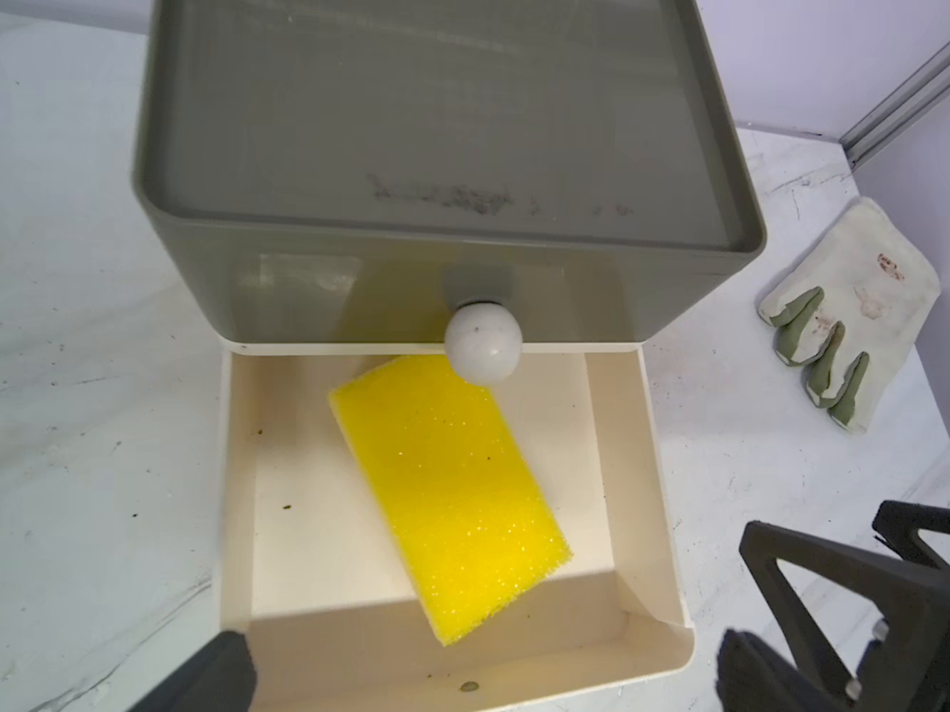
does the sponge near (470, 519) fall within 49 mm of gripper tips
No

